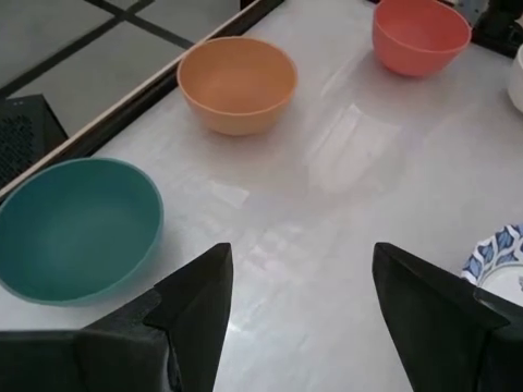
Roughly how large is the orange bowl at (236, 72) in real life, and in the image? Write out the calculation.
Real size ≈ 14.9 cm
Edges: (180, 86), (295, 86)
Apparent size = 295 − 180 = 115 px
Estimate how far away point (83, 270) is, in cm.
35.9
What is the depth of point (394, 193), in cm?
45.7
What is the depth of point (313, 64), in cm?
59.1
